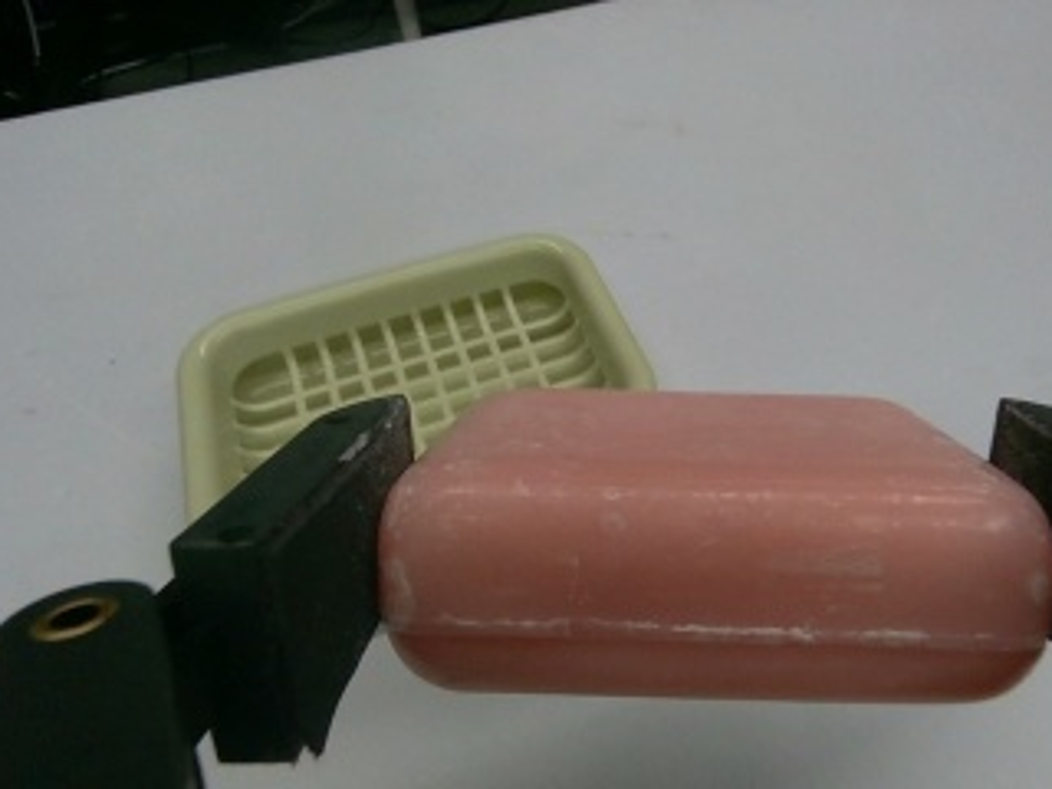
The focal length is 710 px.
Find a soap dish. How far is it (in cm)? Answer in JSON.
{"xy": [491, 320], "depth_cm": 23.1}
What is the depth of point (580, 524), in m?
0.070
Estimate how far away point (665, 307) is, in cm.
25.3
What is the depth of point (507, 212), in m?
0.282
